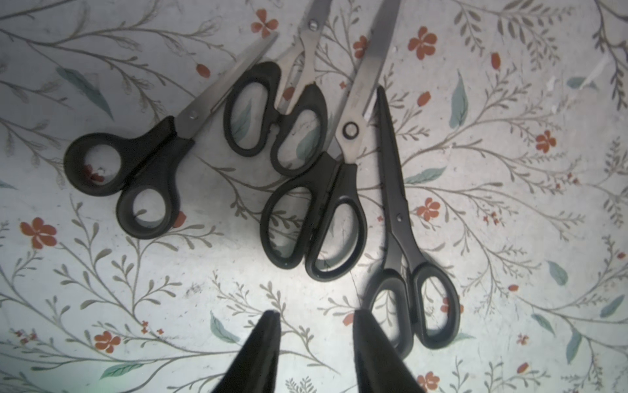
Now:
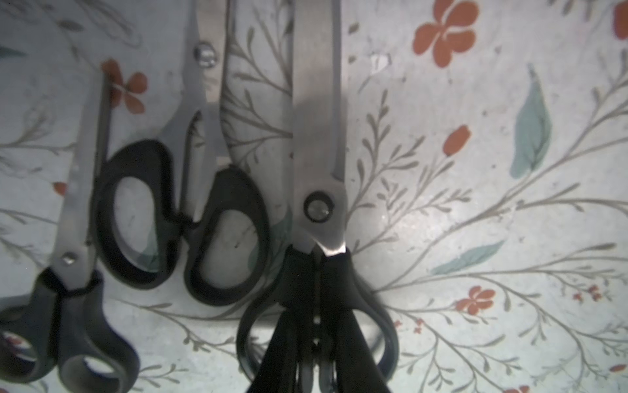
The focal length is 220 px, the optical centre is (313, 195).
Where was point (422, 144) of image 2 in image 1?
[407, 96]
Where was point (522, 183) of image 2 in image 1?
[454, 132]
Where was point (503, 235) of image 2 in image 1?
[445, 163]
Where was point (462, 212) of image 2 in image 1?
[424, 142]
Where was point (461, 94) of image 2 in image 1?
[427, 75]
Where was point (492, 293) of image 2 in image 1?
[438, 205]
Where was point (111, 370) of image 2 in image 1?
[161, 223]
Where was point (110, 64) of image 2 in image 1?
[262, 11]
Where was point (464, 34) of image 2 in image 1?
[430, 47]
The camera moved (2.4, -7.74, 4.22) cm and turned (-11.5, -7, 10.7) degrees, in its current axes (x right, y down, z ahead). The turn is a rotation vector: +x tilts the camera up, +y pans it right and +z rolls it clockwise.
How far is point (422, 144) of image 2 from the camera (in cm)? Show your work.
Match in image 1: (407, 96)
Lens distortion: small
Without the rotation = (407, 96) rotated by (11.5, 7, -10.7) degrees = (427, 5)
Disparity in y = 5 - 144 = -139 px
Pixels from centre = 5 - 195 = -190 px
Depth = (focal length * move down - pixels from centre * move ahead) / disparity = (220 * (-7.74) - (-190) * 4.22) / (-139) = (-1702.8 - (-801.8)) / (-139) = -901 / (-139) = 6.5 cm
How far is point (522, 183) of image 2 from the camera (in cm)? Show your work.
Match in image 1: (454, 132)
Lens distortion: small
Without the rotation = (454, 132) rotated by (11.5, 7, -10.7) degrees = (491, 37)
Disparity in y = 37 - 183 = -146 px
Pixels from centre = 37 - 195 = -158 px
Depth = (focal length * move down - pixels from centre * move ahead) / disparity = (220 * (-7.74) - (-158) * 4.22) / (-146) = (-1702.8 - (-666.76)) / (-146) = -1036.04 / (-146) = 7.1 cm
